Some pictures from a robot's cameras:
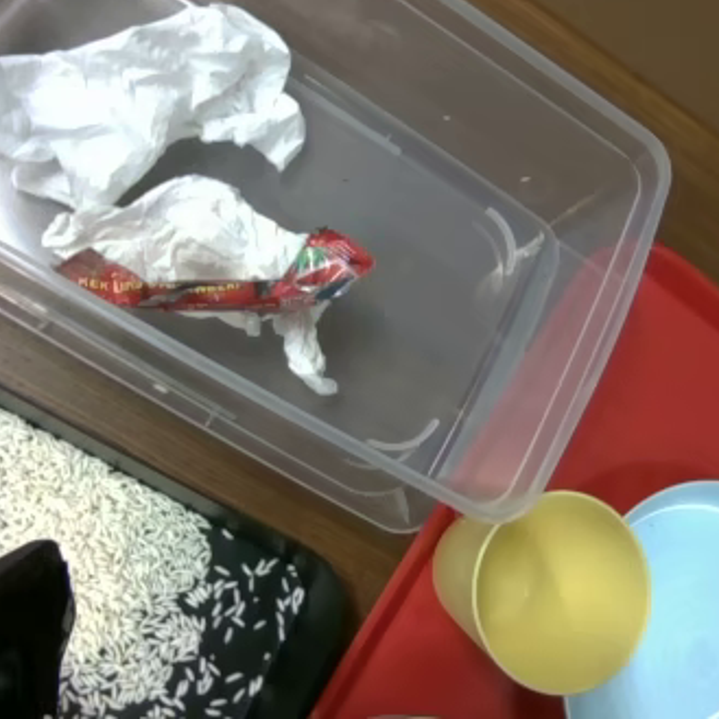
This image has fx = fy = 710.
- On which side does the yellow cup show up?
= right
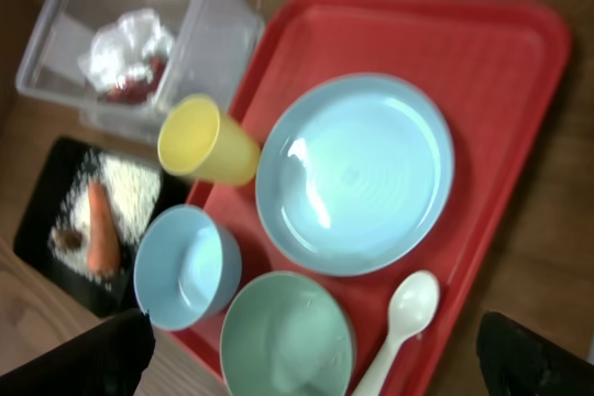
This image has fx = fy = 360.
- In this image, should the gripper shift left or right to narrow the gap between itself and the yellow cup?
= left
